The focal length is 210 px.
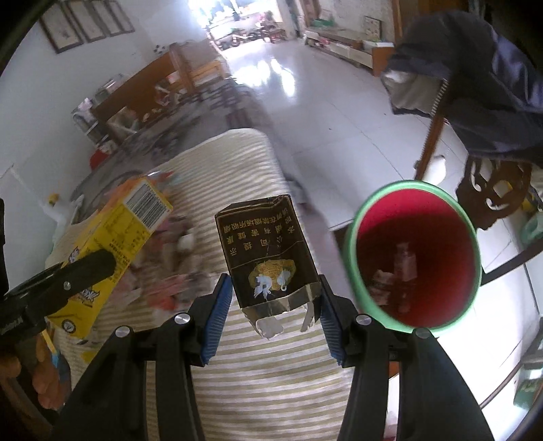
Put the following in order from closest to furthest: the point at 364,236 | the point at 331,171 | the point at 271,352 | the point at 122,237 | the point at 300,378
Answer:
the point at 122,237
the point at 300,378
the point at 271,352
the point at 364,236
the point at 331,171

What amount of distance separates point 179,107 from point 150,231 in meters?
0.609

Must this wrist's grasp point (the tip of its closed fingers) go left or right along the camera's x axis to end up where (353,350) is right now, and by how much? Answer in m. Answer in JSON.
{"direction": "right", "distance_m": 0.029}

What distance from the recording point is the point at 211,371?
0.179 m

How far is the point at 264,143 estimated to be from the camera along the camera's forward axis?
1.016ft

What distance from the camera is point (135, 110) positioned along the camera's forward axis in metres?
0.560

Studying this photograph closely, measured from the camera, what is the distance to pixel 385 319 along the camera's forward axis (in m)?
0.209

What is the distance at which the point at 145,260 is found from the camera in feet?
0.704

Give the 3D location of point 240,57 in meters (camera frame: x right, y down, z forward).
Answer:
(-0.619, -3.383, 3.063)

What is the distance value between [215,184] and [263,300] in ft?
0.763

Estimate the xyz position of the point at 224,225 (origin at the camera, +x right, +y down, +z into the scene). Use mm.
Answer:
(-30, -2, 128)

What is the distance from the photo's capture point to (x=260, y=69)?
7.889 ft

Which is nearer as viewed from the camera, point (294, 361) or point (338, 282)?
point (294, 361)

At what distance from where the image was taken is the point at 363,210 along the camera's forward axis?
296 mm

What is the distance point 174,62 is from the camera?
0.466 m

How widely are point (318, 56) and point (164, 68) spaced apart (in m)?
2.848

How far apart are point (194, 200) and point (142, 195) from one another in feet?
0.574

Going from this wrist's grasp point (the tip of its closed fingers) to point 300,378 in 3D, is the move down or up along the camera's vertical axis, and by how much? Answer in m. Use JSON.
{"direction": "down", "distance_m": 0.100}

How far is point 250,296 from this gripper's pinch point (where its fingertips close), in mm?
24

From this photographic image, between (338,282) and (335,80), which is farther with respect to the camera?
(335,80)

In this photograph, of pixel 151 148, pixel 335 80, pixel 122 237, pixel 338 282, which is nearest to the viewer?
pixel 122 237

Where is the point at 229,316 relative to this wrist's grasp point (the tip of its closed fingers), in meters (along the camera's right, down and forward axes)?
(-0.047, 0.056, 0.076)

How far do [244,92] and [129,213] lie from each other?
1.549ft

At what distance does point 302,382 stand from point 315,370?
0.017 metres

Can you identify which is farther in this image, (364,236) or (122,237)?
(364,236)

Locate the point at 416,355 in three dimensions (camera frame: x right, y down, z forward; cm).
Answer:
(5.3, 4.6, 5.2)

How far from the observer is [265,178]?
272 mm
